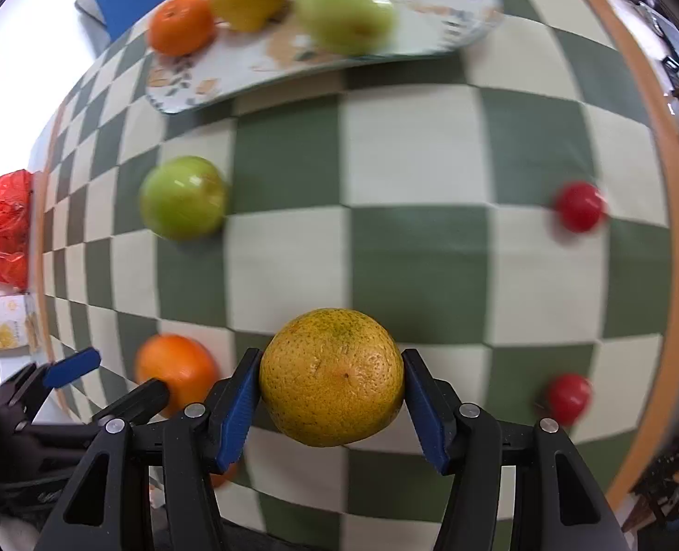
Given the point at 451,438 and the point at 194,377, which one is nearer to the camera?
the point at 451,438

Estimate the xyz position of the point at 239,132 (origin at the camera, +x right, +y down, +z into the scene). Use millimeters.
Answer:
(-68, -100, 172)

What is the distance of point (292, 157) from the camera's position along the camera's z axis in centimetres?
16.3

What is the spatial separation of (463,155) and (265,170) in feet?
0.391

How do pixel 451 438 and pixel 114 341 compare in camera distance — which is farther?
pixel 114 341

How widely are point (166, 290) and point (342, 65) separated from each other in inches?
7.94

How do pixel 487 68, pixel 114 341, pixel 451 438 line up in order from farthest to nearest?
pixel 114 341, pixel 487 68, pixel 451 438

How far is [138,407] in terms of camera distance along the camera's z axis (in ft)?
0.328

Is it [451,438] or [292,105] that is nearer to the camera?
[451,438]

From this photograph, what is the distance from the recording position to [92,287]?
0.771ft

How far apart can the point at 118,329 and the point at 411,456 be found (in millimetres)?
287

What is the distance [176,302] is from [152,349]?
4.9 centimetres

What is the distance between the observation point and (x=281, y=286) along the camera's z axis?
16.9cm

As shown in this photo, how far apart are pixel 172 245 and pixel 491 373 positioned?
23.6 cm

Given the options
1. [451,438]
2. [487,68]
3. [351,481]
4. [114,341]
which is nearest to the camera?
[451,438]

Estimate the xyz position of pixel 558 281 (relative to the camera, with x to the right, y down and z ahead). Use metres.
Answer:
(0.123, 0.003, 0.127)

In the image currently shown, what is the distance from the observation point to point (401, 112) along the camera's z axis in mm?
144

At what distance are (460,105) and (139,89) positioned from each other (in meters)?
0.316

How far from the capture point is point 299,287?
16.6 centimetres

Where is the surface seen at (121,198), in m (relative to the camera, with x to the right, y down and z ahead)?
(-0.210, -0.076, 0.211)

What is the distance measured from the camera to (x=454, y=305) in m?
0.144

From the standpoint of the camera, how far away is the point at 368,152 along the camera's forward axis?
15.1 cm

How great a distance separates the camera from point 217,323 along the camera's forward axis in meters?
0.184
